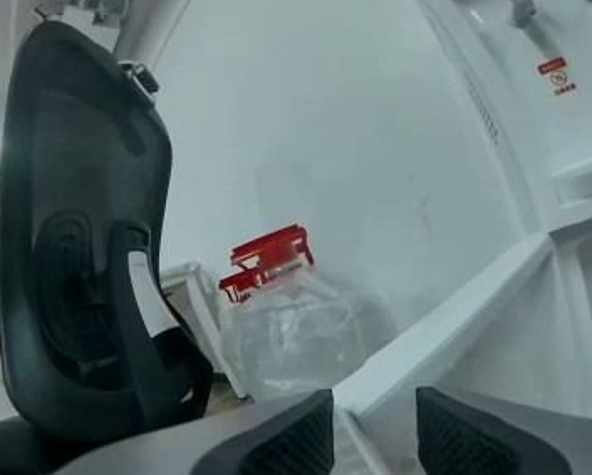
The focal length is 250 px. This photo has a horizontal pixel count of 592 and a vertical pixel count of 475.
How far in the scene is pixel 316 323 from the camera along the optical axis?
0.956 ft

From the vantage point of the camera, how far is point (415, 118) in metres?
0.528

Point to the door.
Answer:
[507, 304]

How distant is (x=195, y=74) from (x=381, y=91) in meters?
1.048

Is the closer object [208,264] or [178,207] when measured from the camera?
[208,264]

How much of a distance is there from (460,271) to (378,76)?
21.00 inches

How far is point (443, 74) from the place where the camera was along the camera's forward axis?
18.29 inches

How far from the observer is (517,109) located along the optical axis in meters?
0.190

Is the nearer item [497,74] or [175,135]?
[497,74]

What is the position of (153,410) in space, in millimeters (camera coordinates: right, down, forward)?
(-226, 241, 322)

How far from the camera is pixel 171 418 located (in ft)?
1.138

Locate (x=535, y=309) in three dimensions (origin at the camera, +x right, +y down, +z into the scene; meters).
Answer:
(0.233, 0.068, 0.169)

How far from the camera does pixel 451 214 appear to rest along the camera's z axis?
50.2cm

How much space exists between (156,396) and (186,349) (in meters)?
0.134

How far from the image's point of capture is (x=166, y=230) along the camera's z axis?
1.682 metres

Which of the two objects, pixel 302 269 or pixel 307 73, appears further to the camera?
pixel 307 73

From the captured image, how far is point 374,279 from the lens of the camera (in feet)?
2.223

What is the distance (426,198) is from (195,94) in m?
1.209
